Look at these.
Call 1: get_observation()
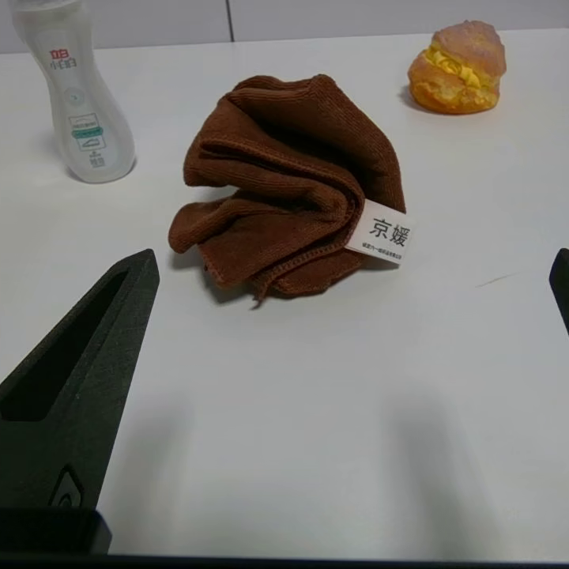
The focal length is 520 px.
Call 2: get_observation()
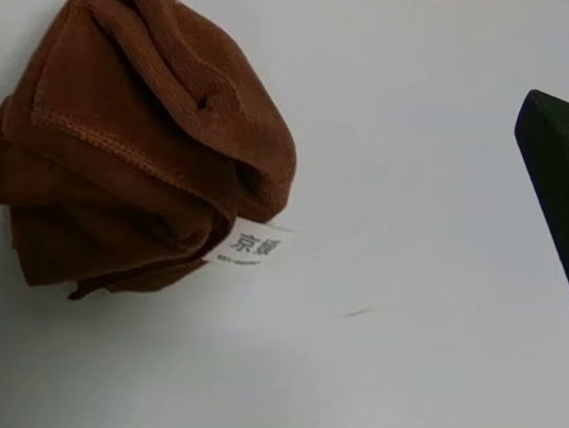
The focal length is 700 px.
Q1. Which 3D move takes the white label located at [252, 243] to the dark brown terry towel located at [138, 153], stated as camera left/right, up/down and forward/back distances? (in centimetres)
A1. 4.3 centimetres to the left, 3.7 centimetres up, 4.0 centimetres back

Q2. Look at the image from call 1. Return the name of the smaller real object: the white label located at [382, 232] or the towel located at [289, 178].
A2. the white label

